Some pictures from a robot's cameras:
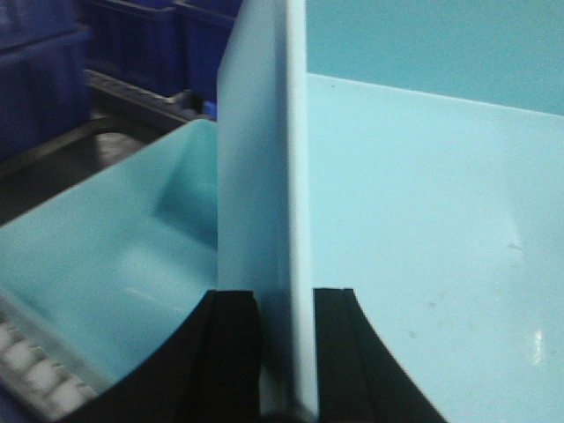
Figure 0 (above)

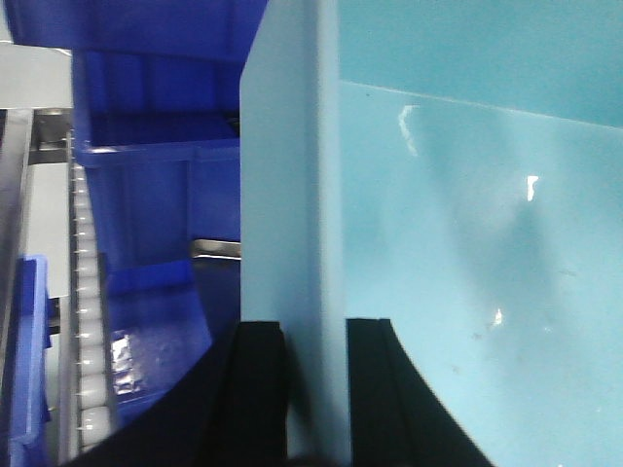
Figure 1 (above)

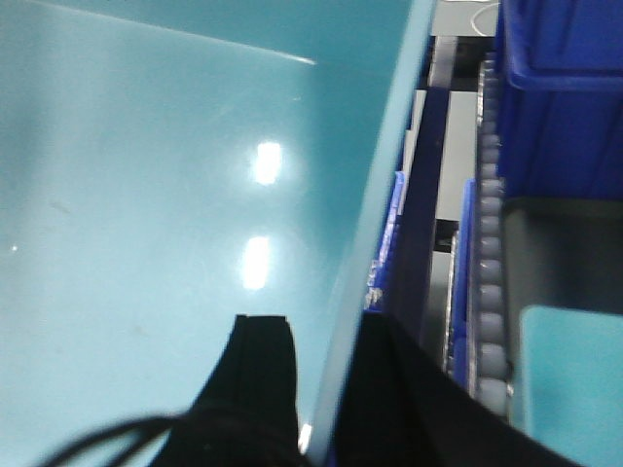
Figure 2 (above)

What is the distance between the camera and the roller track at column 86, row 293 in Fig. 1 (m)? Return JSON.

{"estimate_m": 0.555}

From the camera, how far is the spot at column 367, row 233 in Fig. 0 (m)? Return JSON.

{"estimate_m": 0.216}

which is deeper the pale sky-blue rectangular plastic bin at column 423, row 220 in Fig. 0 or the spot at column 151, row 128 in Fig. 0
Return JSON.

{"estimate": "spot at column 151, row 128 in Fig. 0"}

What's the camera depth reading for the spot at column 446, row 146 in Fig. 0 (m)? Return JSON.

{"estimate_m": 0.238}

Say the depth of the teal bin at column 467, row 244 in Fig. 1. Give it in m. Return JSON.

{"estimate_m": 0.229}

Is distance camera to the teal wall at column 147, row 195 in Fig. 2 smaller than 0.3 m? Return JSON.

{"estimate": true}

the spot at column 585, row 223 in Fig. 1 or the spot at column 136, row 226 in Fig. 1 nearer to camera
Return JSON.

{"estimate": "spot at column 585, row 223 in Fig. 1"}

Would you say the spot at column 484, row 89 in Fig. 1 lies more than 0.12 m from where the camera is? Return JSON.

{"estimate": true}

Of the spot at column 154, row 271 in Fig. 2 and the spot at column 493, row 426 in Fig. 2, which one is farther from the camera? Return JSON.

{"estimate": "spot at column 154, row 271 in Fig. 2"}

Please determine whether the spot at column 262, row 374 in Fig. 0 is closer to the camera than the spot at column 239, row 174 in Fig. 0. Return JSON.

{"estimate": true}

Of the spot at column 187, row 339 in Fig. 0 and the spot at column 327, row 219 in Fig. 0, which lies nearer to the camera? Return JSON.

{"estimate": "spot at column 187, row 339 in Fig. 0"}

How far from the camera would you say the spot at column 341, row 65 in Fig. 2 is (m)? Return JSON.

{"estimate_m": 0.222}

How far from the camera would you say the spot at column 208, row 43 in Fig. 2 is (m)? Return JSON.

{"estimate_m": 0.224}

